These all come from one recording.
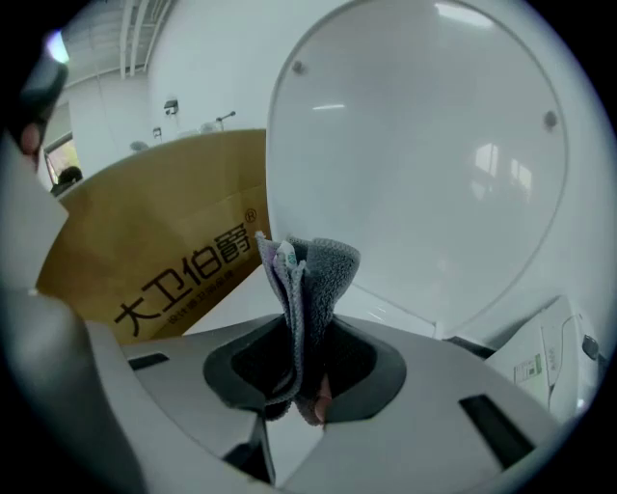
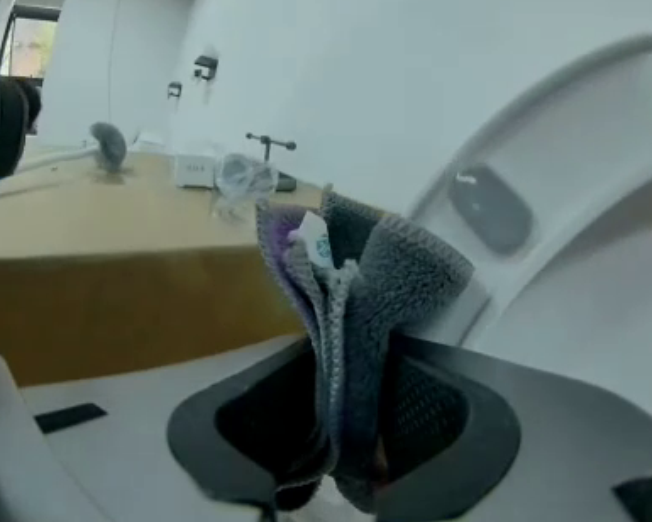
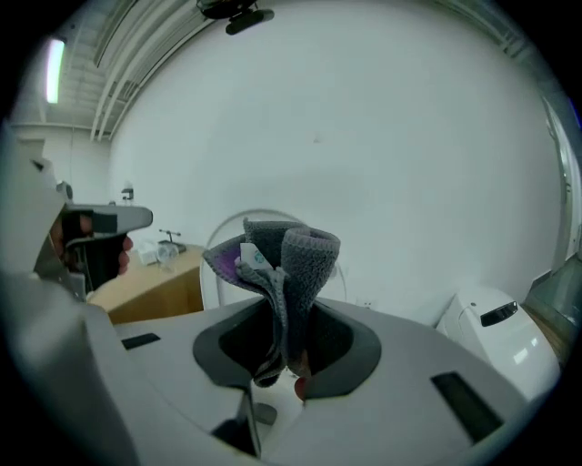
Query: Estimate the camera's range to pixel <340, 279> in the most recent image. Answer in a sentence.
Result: From where the picture was taken, pixel <340, 279> in the most recent image is about 231 mm away.
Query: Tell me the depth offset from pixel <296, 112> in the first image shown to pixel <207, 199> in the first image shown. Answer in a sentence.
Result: Along the optical axis, pixel <207, 199> in the first image shown is offset behind pixel <296, 112> in the first image shown by 90 mm.
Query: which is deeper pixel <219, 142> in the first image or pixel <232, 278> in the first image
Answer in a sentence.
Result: In terms of distance to the camera, between pixel <219, 142> in the first image and pixel <232, 278> in the first image the larger belongs to pixel <232, 278> in the first image.
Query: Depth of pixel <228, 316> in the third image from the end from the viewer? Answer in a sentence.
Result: The picture puts pixel <228, 316> in the third image from the end at a depth of 199 mm.
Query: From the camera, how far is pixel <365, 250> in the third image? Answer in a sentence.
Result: Measured from the camera, pixel <365, 250> in the third image is 430 mm away.
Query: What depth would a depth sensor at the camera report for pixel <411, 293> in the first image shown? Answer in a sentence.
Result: The picture puts pixel <411, 293> in the first image shown at a depth of 172 mm.
